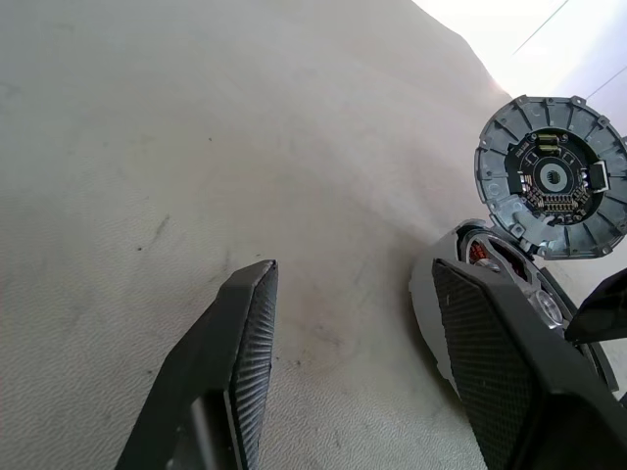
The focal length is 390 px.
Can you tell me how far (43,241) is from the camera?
0.343 feet

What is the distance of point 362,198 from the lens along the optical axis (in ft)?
0.661

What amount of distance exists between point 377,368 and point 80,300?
0.319 feet

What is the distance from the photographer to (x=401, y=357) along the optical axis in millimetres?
150

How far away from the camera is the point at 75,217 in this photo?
113 mm

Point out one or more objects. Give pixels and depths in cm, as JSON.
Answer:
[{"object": "lid", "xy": [551, 177], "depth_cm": 18.5}]

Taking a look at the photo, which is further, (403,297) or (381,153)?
(381,153)

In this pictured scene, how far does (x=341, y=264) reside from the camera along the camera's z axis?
16.1 cm

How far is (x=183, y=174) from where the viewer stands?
0.464ft

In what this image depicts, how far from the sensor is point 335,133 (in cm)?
22.5

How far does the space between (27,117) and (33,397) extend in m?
0.089

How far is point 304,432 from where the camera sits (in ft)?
0.360

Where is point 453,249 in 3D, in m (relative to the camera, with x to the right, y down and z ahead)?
(0.064, 0.004, 0.176)

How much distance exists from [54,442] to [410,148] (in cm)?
25.9

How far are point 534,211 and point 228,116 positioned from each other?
6.03 inches

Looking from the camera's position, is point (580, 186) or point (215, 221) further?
point (580, 186)

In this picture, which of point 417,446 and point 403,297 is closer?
point 417,446

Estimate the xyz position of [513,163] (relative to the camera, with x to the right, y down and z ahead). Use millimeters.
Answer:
(100, -38, 189)
